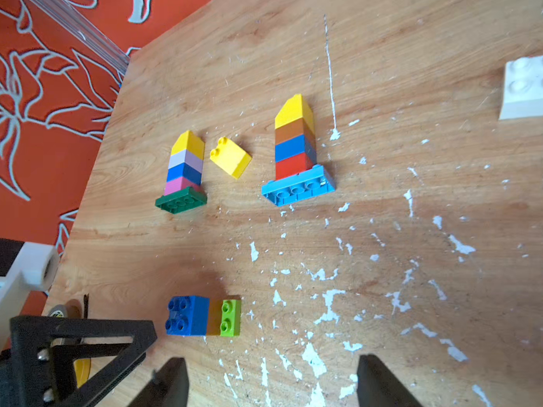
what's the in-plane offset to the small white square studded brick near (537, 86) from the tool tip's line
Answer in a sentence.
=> You point straight at the small white square studded brick near (537, 86) after moving 17.6 cm right and 8.5 cm up.
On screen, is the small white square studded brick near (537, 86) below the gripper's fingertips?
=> No.
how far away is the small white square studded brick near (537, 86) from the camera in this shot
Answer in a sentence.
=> The small white square studded brick near (537, 86) is at a depth of 17.4 cm.
